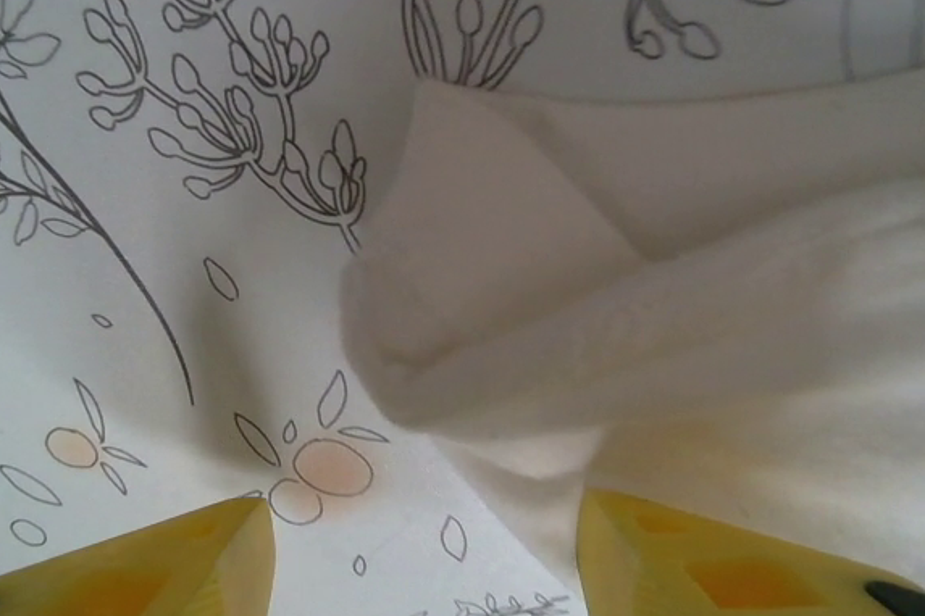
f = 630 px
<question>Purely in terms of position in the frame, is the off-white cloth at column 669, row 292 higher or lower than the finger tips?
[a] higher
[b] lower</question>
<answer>[a]</answer>
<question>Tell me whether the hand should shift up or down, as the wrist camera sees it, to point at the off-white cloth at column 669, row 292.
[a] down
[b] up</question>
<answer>[b]</answer>
